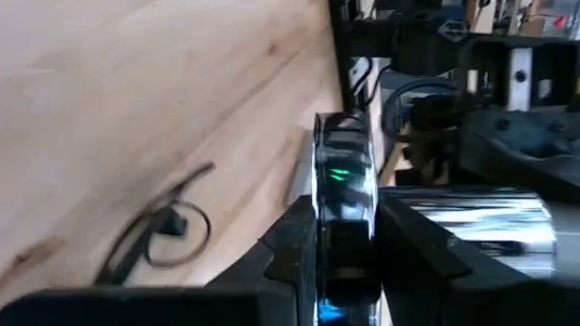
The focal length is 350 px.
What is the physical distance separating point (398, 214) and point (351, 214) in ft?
0.039

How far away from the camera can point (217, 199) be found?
37.3 cm

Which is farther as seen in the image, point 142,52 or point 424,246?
point 142,52

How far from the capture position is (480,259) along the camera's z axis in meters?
0.064

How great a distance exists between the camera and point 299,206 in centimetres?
9.4

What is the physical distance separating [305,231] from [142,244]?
0.259m

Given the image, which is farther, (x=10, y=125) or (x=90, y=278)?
(x=90, y=278)

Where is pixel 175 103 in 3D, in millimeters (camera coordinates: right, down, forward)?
(-96, -50, 299)

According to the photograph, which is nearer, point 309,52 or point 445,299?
point 445,299

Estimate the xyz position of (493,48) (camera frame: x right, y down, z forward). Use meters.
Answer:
(0.111, -0.063, 0.184)

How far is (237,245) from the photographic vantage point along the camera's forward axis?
424 millimetres

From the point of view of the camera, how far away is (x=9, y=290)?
21.8cm

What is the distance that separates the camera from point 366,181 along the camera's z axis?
0.095m

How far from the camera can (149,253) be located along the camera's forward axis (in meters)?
0.307

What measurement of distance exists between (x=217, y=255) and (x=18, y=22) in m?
0.275

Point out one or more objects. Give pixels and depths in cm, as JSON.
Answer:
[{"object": "silvery socket", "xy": [343, 180], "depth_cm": 9.4}]

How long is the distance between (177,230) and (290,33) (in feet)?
0.876

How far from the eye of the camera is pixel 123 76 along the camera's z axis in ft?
0.830
